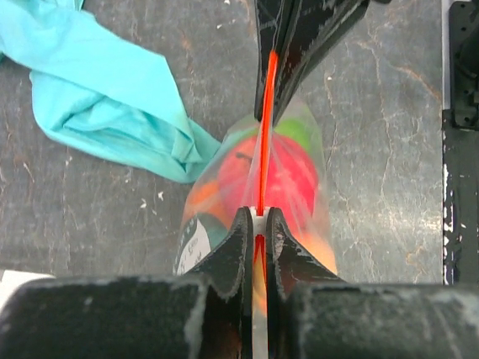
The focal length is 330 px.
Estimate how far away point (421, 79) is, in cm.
44.8
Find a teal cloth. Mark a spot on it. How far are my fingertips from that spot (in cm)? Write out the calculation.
Where the fingertips would meet: at (260, 213), depth ≈ 14.9 cm
Teal cloth: at (106, 99), depth ≈ 44.4 cm
Forward = object depth - fingertip depth = 44.4 - 14.9 = 29.5 cm
Right of the fingertips ≈ -21.5 cm
Down from the fingertips ≈ -11.6 cm
Total distance = √(forward² + right² + down²) = √(29.5² + (-21.5)² + (-11.6)²) = 38.3 cm
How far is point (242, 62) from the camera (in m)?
0.47
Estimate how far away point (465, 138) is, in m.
0.42
